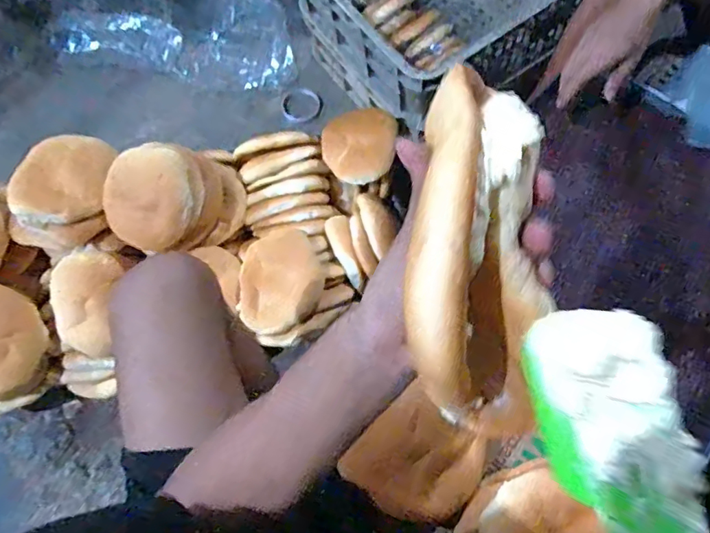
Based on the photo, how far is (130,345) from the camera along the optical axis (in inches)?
21.83

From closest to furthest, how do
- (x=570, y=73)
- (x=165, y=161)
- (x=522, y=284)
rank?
(x=522, y=284), (x=570, y=73), (x=165, y=161)

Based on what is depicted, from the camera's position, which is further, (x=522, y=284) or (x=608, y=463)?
(x=522, y=284)

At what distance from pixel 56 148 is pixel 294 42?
1.903ft

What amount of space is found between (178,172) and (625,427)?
86.6cm

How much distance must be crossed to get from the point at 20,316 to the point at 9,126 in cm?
73.7

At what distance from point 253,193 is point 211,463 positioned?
720mm

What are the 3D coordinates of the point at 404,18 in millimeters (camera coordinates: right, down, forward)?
(103, -481, 1027)

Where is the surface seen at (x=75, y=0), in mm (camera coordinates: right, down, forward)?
(-642, -619, 1332)

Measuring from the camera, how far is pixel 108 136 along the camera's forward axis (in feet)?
4.228

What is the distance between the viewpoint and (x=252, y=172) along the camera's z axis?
41.36 inches

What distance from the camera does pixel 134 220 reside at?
0.904 metres

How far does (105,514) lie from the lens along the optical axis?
0.325m

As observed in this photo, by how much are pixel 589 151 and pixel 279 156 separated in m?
0.593

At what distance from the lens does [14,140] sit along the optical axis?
57.16 inches

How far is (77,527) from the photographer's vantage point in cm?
31.5

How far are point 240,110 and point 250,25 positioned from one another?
21.3cm

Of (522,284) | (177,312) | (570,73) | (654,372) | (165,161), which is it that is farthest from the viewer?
(165,161)

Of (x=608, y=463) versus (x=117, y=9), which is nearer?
(x=608, y=463)

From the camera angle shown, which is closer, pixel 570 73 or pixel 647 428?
pixel 647 428

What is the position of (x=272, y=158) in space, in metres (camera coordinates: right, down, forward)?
(-0.156, -0.213, 1.070)

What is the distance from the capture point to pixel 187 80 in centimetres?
131.7

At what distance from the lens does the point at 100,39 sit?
1.313m
